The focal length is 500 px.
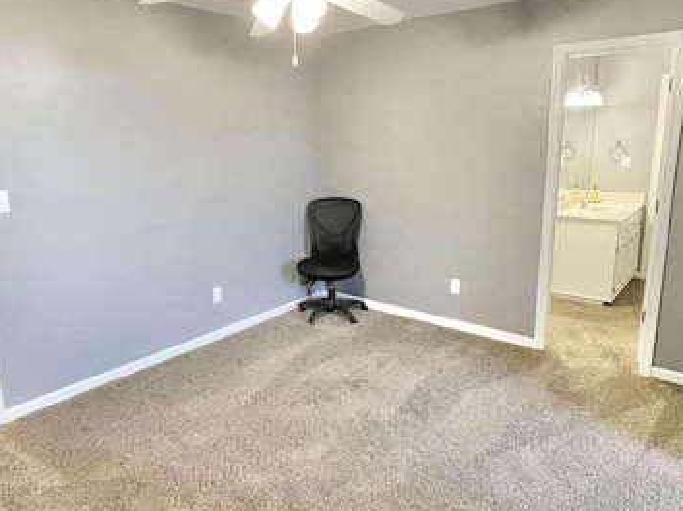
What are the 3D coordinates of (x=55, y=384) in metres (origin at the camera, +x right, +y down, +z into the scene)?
(-1.67, 0.74, 2.95)

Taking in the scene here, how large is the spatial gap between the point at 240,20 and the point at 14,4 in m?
1.48

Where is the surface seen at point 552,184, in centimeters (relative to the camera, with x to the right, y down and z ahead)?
(140, -48, 335)

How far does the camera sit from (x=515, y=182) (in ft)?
11.5

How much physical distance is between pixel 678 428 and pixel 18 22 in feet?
13.1

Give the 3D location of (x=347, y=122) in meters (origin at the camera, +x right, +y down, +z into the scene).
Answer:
(0.04, -1.13, 4.21)

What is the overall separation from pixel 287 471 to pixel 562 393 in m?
1.69

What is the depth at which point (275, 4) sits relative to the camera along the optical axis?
205 cm

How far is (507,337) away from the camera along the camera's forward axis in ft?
12.3

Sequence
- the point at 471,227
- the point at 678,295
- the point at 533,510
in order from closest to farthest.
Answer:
the point at 533,510
the point at 678,295
the point at 471,227

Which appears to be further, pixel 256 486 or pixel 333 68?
pixel 333 68

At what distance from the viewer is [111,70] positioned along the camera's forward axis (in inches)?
115

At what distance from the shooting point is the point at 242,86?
146 inches

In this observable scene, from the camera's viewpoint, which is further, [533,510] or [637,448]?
[637,448]

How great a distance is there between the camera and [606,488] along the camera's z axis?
224cm

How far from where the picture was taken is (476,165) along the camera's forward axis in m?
3.65

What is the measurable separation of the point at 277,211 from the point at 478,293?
1.73 m

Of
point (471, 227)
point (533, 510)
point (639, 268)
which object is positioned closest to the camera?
point (533, 510)

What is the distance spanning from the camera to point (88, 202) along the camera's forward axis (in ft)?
9.68

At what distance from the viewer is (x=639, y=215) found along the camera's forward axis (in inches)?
189

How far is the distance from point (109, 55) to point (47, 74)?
382 mm

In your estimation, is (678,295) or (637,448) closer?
(637,448)

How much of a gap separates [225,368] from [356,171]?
194cm
